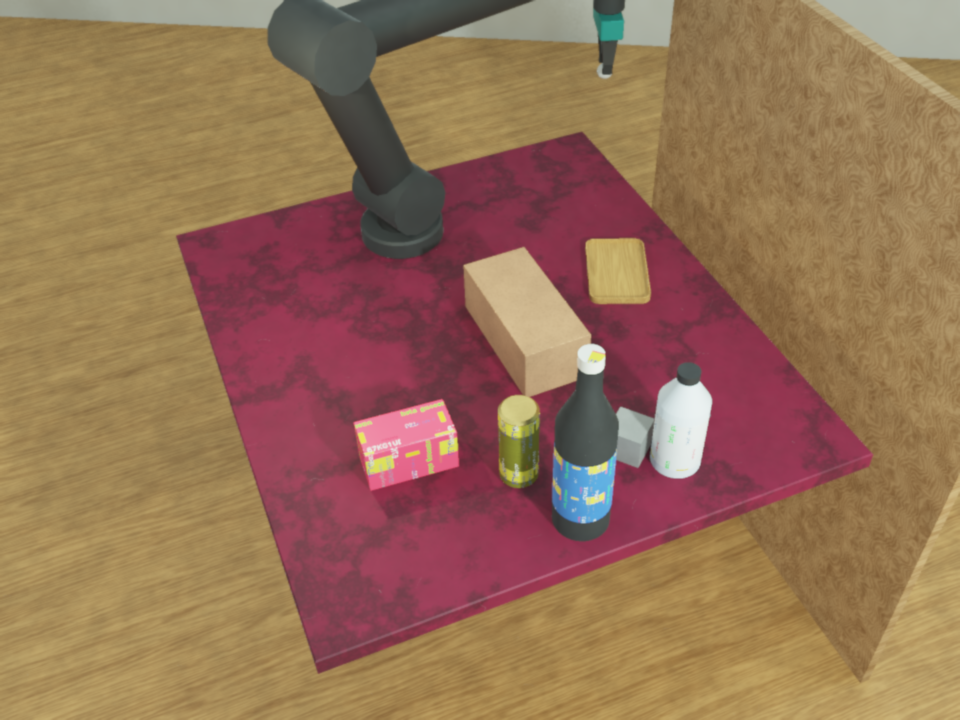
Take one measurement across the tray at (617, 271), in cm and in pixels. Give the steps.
Physical size ≈ 9.9 cm
Edge pixels: (587, 271), (647, 271)
Apparent size = 647 - 587 = 60 px
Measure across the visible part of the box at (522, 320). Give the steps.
Physical size ≈ 13.1 cm
Edge pixels: (489, 342), (561, 296)
Apparent size = sqrt((561 - 489)^2 + (342 - 296)^2) = 85 px
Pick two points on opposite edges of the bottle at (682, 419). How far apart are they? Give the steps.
Physical size ≈ 6.6 cm
Edge pixels: (656, 415), (707, 424)
Apparent size = sqrt((707 - 656)^2 + (424 - 415)^2) = 52 px
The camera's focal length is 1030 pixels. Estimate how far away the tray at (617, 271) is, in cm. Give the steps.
Distance from the camera = focal length * physical size / apparent size = 1030 * 9.9 / 60 = 169.9 cm
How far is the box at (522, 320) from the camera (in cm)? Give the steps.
Distance from the camera = focal length * physical size / apparent size = 1030 * 13.1 / 85 = 158.7 cm
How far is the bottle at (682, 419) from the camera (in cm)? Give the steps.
Distance from the camera = focal length * physical size / apparent size = 1030 * 6.6 / 52 = 130.7 cm
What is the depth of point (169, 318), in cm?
280.0
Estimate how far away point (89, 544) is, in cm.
227.5
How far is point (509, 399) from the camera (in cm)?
132.1
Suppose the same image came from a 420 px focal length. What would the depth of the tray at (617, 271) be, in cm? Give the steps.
Distance from the camera = focal length * physical size / apparent size = 420 * 9.9 / 60 = 69.3 cm
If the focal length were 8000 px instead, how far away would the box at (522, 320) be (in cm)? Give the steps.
Distance from the camera = focal length * physical size / apparent size = 8000 * 13.1 / 85 = 1232.9 cm
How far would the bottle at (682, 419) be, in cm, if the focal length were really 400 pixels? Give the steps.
Distance from the camera = focal length * physical size / apparent size = 400 * 6.6 / 52 = 50.8 cm
